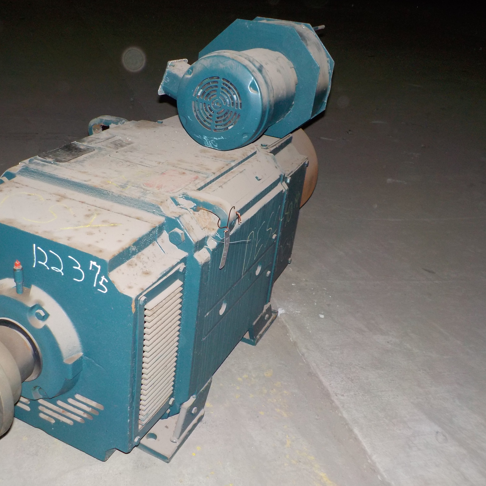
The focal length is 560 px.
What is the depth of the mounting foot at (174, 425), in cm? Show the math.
Endpoints: (212, 378), (144, 451)
Actual span ≈ 19.5 cm
Span in pixels = √((212 − 144)² + (451 − 378)²) = 100 px
Depth = focal length × actual span ÷ span in pixels = 560 × 19.5 ÷ 100 = 109.2 cm
